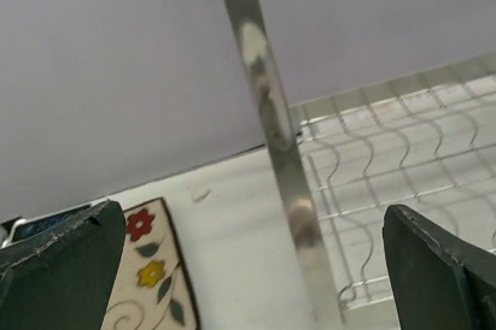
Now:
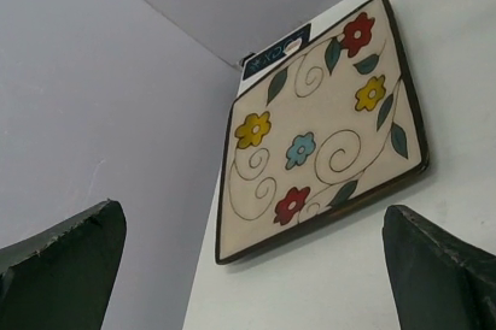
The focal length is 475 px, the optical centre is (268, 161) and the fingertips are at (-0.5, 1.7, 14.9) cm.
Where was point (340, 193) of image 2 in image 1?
out of view
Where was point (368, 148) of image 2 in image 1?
[150, 317]
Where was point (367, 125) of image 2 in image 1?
[148, 299]
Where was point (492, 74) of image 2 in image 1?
[241, 270]
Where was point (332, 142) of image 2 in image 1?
[116, 310]
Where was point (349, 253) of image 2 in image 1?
out of view
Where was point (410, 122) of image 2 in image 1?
[187, 299]
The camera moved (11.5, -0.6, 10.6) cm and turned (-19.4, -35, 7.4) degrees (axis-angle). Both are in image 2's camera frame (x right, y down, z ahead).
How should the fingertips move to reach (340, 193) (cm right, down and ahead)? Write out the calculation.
Match in image 1: out of view, so can't triangulate
Estimated depth ≈ 35.3 cm
Right of the camera = (x - centre x) · depth / focal length = (340 - 268) · 35.3 / 475 = 5.4 cm
Down from the camera = (y - centre y) · depth / focal length = (193 - 161) · 35.3 / 475 = 2.4 cm
Offset = (right, down, depth) - fingertips = (5.4, 2.4, 35.3) - (-0.5, 1.7, 14.9) = (5.9, 0.7, 20.4) cm
Is that point where the fingertips would close? no
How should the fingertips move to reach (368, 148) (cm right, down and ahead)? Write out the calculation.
Match in image 1: (150, 317)
Lens distortion: small
With the camera's turn undone = (150, 317) rotated by (19.4, 35, -7.4) degrees = (462, 144)
Shift in x = 462 - 368 = 94 px
Pixels from centre = 462 - 268 = 194 px
Depth = (focal length · move right - pixels from centre · move ahead) / shift = (475 · 11.5 - 194 · 10.6) / 94 = (5462.5 - 2056.4) / 94 = 3406.1 / 94 = 36.2 cm
Right of the camera = (x - centre x) · depth / focal length = (368 - 268) · 36.2 / 475 = 7.6 cm
Down from the camera = (y - centre y) · depth / focal length = (148 - 161) · 36.2 / 475 = -1.0 cm
Offset = (right, down, depth) - fingertips = (7.6, -1.0, 36.2) - (-0.5, 1.7, 14.9) = (8.1, -2.7, 21.3) cm
Is that point where the fingertips would close? no
